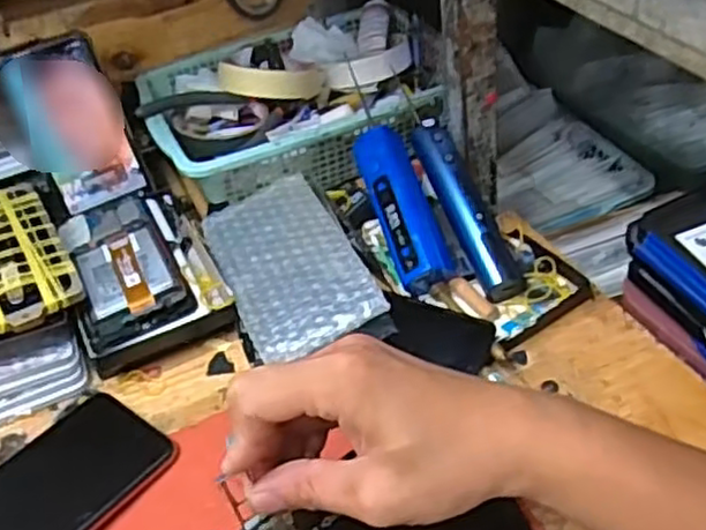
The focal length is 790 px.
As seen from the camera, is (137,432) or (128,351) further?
(128,351)

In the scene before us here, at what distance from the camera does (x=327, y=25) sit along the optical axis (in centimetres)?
73.8

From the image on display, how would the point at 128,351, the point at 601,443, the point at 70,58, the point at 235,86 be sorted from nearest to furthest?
the point at 601,443 < the point at 128,351 < the point at 70,58 < the point at 235,86

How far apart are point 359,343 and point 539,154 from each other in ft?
1.783

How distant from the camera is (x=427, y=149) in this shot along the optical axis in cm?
58.7

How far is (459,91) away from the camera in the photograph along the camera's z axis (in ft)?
1.835

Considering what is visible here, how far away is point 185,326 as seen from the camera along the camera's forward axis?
1.790 feet

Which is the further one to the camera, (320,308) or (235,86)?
(235,86)

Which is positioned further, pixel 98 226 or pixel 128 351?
pixel 98 226

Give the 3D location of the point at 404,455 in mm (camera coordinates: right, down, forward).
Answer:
(21, 77, 320)

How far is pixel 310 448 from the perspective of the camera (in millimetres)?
387

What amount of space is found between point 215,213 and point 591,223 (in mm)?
342

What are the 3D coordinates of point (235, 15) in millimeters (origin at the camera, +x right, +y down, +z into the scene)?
(-107, -228, 719)

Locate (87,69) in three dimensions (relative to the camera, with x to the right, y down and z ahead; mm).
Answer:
(-206, -152, 616)

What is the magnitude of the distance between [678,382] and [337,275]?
0.750 ft

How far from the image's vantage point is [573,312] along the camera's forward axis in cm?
53.8

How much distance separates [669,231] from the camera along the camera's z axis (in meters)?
0.546

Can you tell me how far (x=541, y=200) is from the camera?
0.768 metres

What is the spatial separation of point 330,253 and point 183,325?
112 millimetres

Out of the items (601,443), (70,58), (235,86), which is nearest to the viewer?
(601,443)

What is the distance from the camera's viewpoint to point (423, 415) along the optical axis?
0.323 metres

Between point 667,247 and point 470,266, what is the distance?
0.136m

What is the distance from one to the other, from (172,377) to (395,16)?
1.325 ft
